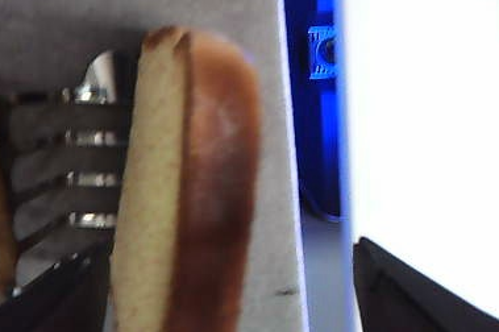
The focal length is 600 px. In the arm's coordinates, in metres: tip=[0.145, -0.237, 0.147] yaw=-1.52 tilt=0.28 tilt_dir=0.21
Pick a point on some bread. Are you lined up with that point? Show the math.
Bread: at (190, 218)
Where the gripper would land: (233, 247)
Offset right in the image: about -0.011 m
Offset up in the image: about 0.008 m
Image right, in the arm's axes = (cos(yaw), sin(yaw)) = (cos(-1.52), sin(-1.52)) = (0.051, -0.999)
Image up, in the arm's axes = (-sin(yaw), cos(yaw)) = (0.999, 0.051)
Move = offset right * image right + offset up * image up = -0.011 * (0.051, -0.999) + 0.008 * (0.999, 0.051) = (0.007, 0.011) m
Goal = tip + move = (0.145, -0.237) + (0.007, 0.011) = (0.152, -0.226) m
Length of the move = sqrt(0.007^2 + 0.011^2) = 0.013 m
Lined up (within 0.02 m)? 0.013 < 0.02, so yes
